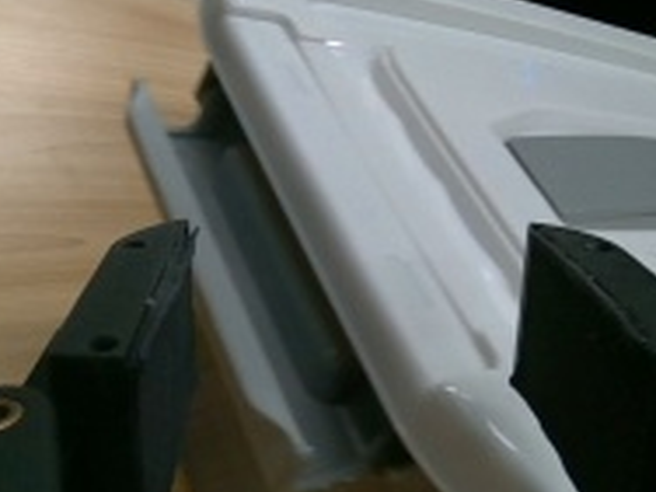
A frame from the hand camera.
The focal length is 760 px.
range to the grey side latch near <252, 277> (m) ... 0.183
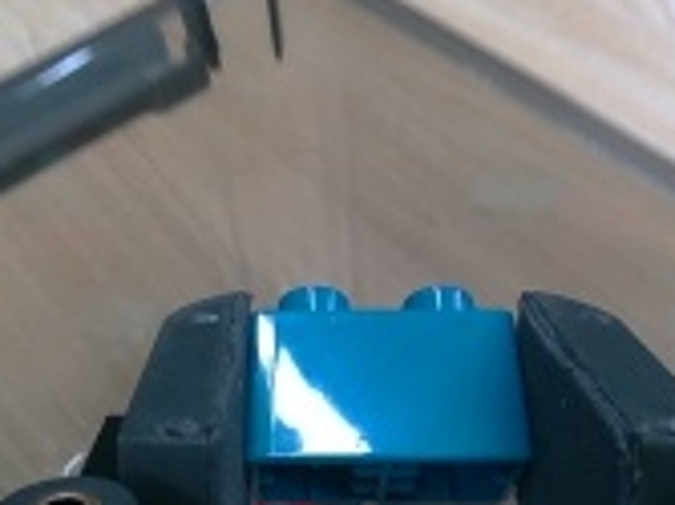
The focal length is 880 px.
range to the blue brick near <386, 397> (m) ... 0.095
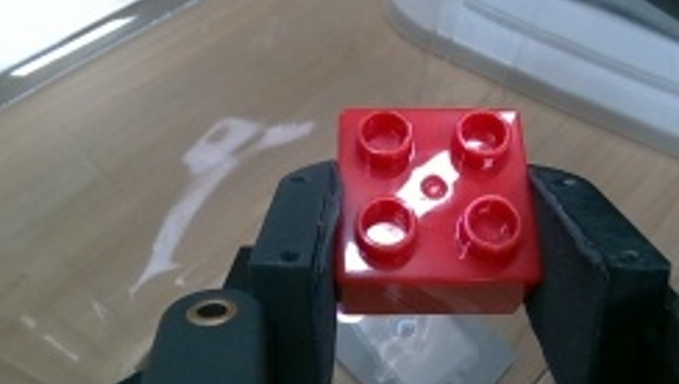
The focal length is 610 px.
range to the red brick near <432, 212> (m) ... 0.098
